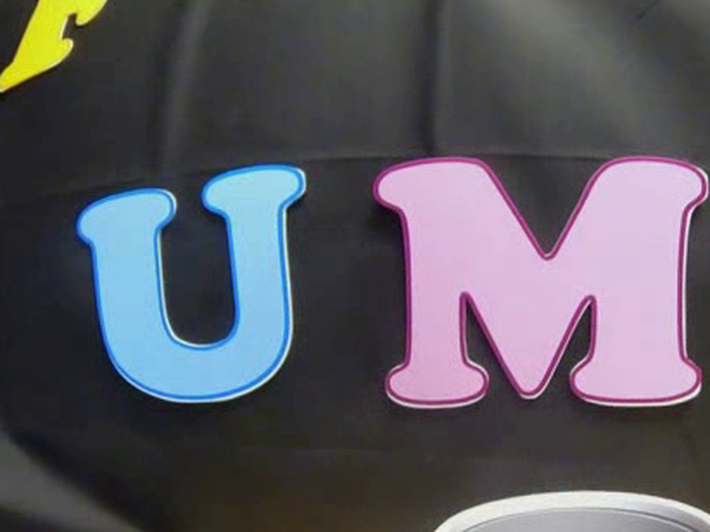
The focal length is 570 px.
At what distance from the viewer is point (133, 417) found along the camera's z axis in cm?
72.9

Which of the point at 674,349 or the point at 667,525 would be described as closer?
the point at 667,525

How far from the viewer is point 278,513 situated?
0.681 metres

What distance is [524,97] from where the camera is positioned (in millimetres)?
580

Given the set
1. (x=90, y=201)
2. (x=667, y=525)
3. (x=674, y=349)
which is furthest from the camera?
(x=90, y=201)

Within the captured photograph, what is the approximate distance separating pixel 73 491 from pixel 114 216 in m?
0.498

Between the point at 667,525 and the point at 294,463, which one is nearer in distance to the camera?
the point at 667,525

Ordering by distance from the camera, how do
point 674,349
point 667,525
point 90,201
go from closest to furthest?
point 667,525
point 674,349
point 90,201

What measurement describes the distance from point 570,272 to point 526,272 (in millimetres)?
49

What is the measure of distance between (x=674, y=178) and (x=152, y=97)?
2.171 feet

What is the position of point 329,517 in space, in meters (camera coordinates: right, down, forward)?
(-0.046, 0.368, 0.658)

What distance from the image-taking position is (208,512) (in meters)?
0.713

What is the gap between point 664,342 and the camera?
1.734 feet

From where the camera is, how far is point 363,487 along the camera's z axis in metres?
0.641

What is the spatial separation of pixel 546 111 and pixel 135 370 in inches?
24.92

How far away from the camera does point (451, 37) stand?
0.605 meters

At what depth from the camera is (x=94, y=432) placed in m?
0.747

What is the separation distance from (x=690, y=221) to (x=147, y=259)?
65.4 cm

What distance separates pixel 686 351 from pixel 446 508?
36.4 centimetres

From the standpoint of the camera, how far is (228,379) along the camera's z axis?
681mm

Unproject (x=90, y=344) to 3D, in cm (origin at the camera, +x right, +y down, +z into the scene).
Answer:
(-39.0, 10.4, 73.8)

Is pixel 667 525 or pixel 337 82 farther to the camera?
pixel 337 82

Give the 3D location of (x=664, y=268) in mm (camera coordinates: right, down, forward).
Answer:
(327, -10, 529)
